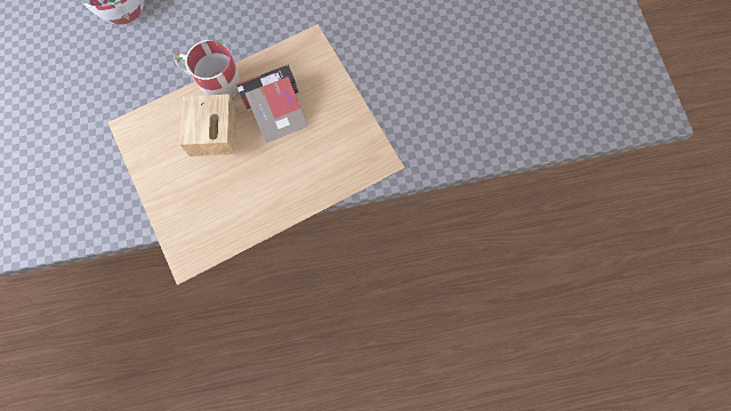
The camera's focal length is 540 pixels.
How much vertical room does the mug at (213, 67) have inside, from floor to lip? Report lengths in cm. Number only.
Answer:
9.1
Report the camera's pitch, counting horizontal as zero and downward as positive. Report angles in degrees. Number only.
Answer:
72
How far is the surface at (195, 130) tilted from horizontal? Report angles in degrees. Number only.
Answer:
0
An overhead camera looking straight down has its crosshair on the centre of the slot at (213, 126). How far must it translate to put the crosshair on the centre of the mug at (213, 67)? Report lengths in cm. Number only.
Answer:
10.8
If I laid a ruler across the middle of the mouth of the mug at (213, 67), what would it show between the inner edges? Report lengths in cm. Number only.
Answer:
7.4
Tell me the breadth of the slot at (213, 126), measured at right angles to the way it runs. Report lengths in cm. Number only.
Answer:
1.6
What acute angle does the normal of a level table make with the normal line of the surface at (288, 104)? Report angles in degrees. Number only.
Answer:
33
